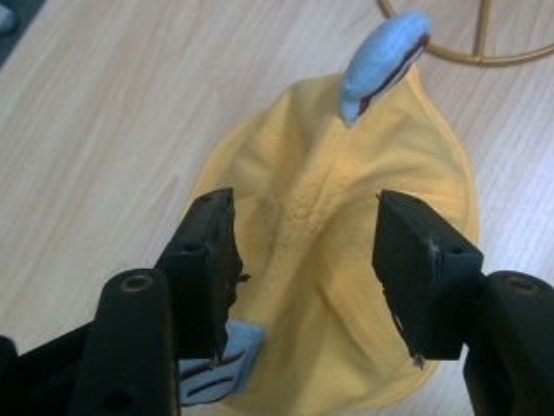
Q1. In this picture, how far from the camera is pixel (x=328, y=397) in m?
A1. Roughly 0.163 m.

Q2. What depth would a depth sensor at the camera report for pixel (x=286, y=370) in m?
A2. The camera is 0.151 m from pixel (x=286, y=370).

Q3. Is pixel (x=168, y=260) less than 0.036 m away from where the picture was taken? True or false?
A3. false

Q4. Checking: how far is pixel (x=490, y=85) from pixel (x=168, y=260) in m?
A4. Just about 0.254 m.

Q5. For the log: distance between pixel (x=289, y=394) and pixel (x=402, y=221) in m?
A5. approx 0.105 m

Q6. Less than 0.4 m between the lens and pixel (x=322, y=65)? True or false?
A6. true

